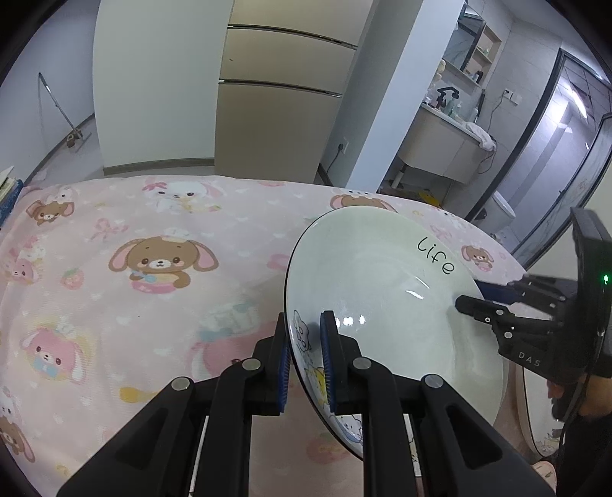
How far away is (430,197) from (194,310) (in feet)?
7.85

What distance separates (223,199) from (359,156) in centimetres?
119.3

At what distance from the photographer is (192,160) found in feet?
4.71

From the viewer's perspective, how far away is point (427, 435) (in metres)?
0.05

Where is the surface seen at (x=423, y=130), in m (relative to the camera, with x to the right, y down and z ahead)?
(0.705, -0.765, 1.127)

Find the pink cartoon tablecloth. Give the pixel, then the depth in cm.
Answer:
(152, 267), 16.0 cm

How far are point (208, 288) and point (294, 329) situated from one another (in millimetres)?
92

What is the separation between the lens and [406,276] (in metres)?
0.20

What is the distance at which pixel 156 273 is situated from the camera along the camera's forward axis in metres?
0.16

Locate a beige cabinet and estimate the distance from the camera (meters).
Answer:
(283, 95), 0.799 meters

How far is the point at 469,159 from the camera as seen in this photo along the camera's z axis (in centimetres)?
131.9

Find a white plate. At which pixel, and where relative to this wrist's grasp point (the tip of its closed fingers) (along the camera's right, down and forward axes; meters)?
[382,306], offset (0.062, 0.004, 0.050)

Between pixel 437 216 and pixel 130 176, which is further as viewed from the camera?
pixel 130 176

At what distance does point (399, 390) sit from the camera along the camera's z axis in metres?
0.07

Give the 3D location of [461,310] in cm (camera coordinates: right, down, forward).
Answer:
(15.0, 5.1, 18.5)

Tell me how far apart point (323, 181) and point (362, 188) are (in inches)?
14.07

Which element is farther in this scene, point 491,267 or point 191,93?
point 191,93

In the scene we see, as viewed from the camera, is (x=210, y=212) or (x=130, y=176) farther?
(x=130, y=176)

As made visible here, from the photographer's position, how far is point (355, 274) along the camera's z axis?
18.0cm

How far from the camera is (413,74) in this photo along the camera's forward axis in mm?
822
